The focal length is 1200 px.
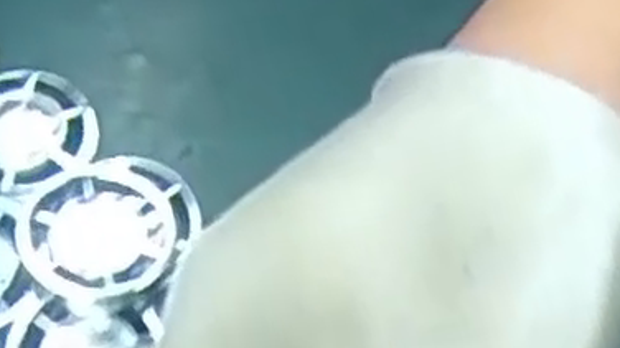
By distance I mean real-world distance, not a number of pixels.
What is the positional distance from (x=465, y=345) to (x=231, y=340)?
0.038 m

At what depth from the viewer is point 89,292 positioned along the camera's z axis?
0.285 m

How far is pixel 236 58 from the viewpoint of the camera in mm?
510

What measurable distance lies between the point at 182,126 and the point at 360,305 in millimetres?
152

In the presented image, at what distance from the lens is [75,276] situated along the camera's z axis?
286mm

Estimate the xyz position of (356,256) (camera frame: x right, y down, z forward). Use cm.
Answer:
(0.8, 1.4, 19.8)

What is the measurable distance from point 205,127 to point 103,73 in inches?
1.27

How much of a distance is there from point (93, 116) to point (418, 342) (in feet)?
0.524

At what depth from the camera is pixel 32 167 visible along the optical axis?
1.018 ft

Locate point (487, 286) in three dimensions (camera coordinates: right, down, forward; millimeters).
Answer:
(28, 18, 194)

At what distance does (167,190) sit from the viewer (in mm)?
309

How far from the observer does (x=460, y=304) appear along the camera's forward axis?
0.630 ft

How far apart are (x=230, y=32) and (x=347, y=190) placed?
0.968 feet

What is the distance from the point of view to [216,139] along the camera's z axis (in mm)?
338

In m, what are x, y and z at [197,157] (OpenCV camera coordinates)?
(-0.031, -0.004, 0.328)

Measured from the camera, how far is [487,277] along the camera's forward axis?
0.639ft

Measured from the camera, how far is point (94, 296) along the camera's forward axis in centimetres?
28.6
